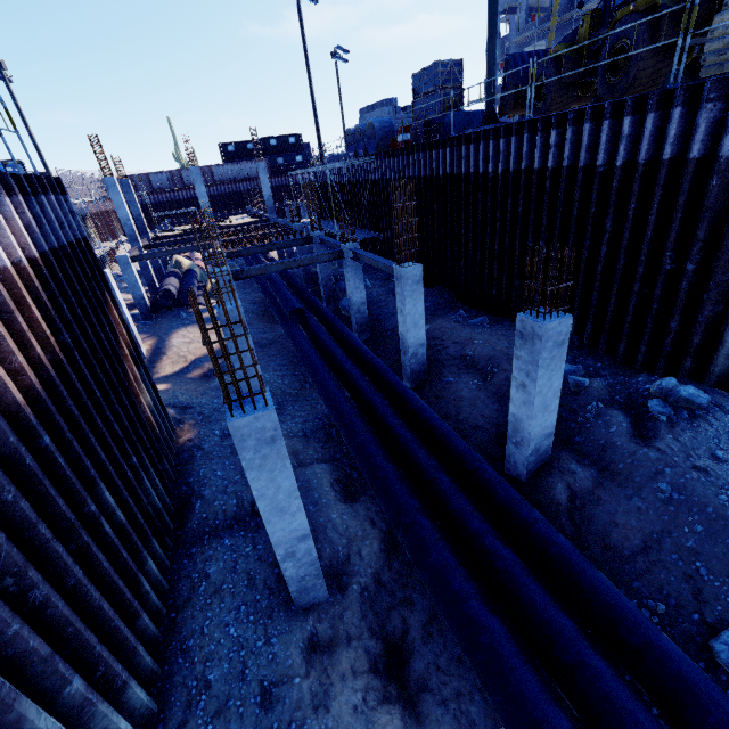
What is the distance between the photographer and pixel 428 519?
6281 mm

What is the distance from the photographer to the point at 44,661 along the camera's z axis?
375 cm

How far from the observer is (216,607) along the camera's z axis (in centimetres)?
675

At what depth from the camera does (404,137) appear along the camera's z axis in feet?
58.2

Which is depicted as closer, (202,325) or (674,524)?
(202,325)

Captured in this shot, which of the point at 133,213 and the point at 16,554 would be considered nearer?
the point at 16,554

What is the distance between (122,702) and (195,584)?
226 centimetres

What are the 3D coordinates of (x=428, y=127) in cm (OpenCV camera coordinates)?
(289, -1065, 1634)

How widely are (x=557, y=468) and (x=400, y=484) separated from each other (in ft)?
10.6

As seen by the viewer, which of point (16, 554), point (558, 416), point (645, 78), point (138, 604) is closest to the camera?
point (16, 554)

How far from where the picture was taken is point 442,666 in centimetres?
616

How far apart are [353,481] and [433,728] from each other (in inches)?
202

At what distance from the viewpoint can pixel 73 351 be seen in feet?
20.5

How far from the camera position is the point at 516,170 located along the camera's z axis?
11180mm

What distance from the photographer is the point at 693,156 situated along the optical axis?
706 centimetres

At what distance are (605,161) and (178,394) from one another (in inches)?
553

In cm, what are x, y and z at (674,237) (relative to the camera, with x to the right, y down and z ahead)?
(657, -269, 772)

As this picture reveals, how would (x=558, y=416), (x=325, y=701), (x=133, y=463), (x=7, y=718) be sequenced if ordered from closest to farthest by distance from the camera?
(x=7, y=718), (x=325, y=701), (x=133, y=463), (x=558, y=416)

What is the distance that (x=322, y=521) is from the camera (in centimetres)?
815

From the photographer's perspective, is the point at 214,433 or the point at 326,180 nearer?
the point at 214,433

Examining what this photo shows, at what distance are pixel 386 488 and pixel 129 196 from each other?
30753 mm

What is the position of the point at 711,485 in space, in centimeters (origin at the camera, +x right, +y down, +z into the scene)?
(586, 205, 616)

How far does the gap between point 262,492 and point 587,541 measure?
579 centimetres
